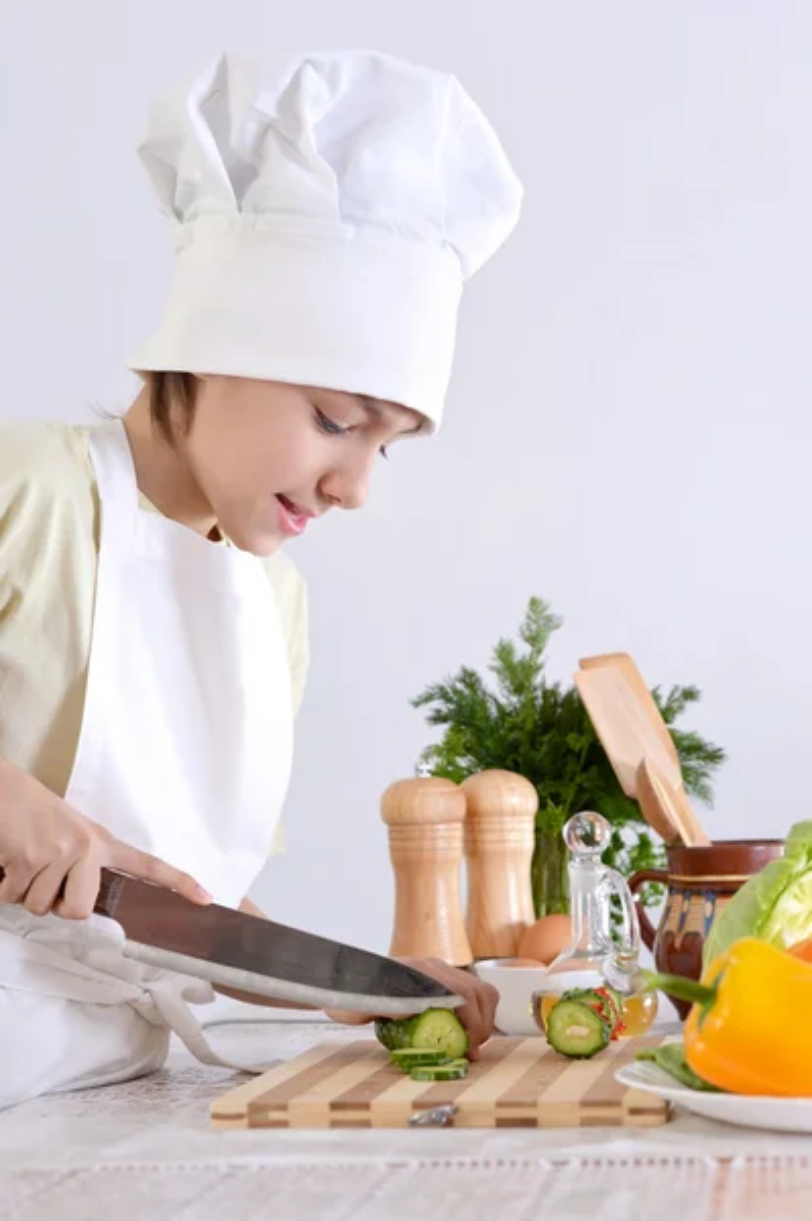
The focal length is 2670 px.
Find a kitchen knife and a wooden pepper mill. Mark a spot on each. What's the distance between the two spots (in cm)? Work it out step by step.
Kitchen knife: pixel (261, 955), depth ≈ 172.7 cm
Wooden pepper mill: pixel (426, 867), depth ≈ 214.6 cm
Gap across the image ≈ 11.1 cm
Depth gap = 214.6 - 172.7 = 41.9 cm
Total distance = sqrt(gap across the image^2 + depth gap^2) = sqrt(11.1^2 + 41.9^2) = 43.3 cm
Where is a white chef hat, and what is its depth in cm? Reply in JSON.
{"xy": [324, 222], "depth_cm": 189.6}
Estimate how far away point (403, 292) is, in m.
1.92
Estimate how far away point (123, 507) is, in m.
1.87
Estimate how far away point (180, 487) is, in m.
1.96
